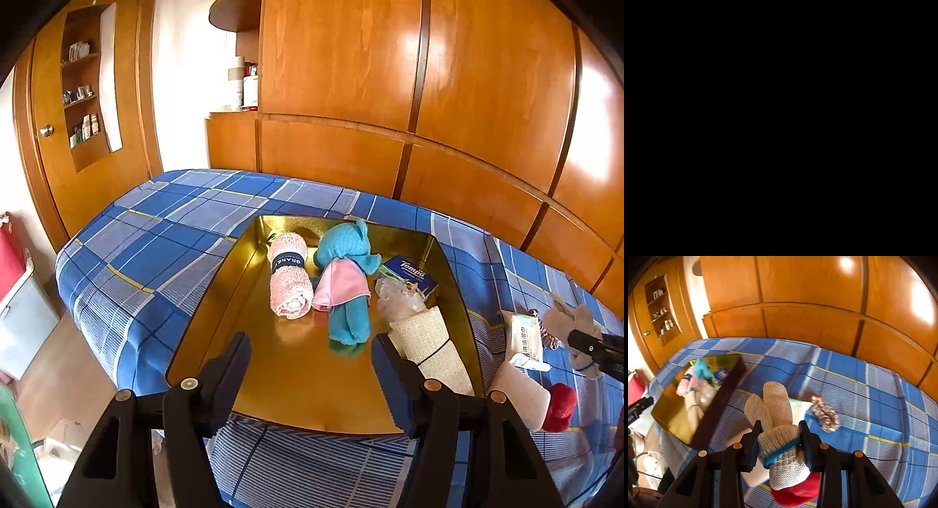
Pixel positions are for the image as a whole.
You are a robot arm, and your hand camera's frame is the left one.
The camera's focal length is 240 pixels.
Measured in 3D, the distance from the pink rolled towel seen at (290, 283) to the beige cloth seen at (431, 348) is 6.1 inches.
The tissue pack seen at (408, 271) lies at roughly 11.4 inches from the camera.
In this photo, of the teal plush toy seen at (347, 282) and the beige cloth seen at (431, 348), the one closer to the camera is the beige cloth.
The breadth of the pink rolled towel seen at (290, 283) is about 1.6 inches.
